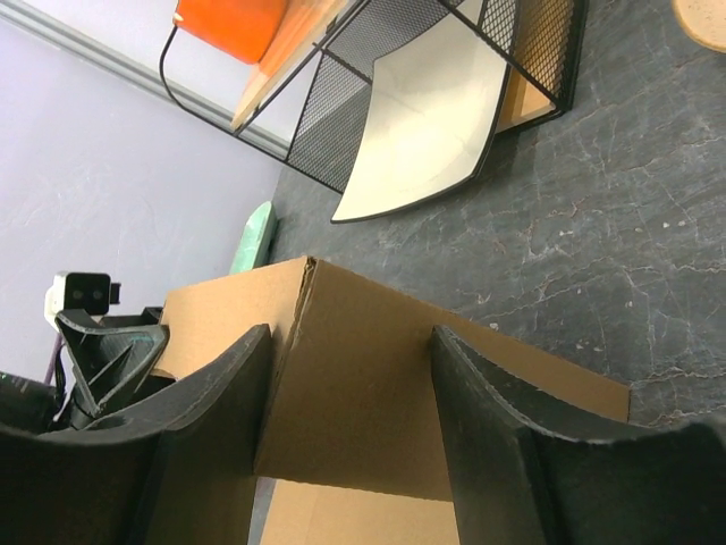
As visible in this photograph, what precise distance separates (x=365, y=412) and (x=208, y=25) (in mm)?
415

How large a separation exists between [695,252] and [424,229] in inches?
8.69

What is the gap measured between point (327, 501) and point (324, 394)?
28.0 cm

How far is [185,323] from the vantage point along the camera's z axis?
28.2 cm

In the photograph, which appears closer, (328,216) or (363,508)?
(363,508)

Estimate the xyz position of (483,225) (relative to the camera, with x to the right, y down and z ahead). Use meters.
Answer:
(0.095, -0.037, 0.342)

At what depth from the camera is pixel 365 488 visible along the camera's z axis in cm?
13.3

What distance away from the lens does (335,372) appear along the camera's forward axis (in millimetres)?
130

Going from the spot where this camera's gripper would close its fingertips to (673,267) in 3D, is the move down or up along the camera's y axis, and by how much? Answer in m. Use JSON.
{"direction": "up", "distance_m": 0.024}

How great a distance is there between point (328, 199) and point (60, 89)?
52.3cm

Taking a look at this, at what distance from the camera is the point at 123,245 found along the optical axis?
0.781 meters

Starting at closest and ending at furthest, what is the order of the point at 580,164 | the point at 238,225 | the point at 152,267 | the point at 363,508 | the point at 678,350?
the point at 678,350, the point at 580,164, the point at 363,508, the point at 152,267, the point at 238,225

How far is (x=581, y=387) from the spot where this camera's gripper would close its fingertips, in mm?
119

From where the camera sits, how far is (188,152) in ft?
2.792

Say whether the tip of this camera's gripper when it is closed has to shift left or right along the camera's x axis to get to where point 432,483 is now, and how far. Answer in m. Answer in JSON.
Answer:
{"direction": "right", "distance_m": 0.025}

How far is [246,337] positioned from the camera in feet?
0.429

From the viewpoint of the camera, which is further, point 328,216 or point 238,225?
point 238,225

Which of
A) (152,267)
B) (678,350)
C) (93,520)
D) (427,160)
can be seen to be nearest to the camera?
(93,520)

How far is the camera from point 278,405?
121 mm

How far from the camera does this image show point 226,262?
872 millimetres

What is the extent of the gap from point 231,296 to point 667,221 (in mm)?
223

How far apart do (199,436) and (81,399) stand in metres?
0.373

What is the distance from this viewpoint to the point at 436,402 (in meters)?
0.144

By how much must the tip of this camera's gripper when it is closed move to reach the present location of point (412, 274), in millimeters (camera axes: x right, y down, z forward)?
(48, -20, 251)

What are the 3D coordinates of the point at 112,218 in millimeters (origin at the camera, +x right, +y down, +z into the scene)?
(-437, -97, 775)

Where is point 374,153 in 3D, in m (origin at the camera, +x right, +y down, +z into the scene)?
(0.015, -0.127, 0.471)

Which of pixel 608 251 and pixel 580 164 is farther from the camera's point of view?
pixel 580 164
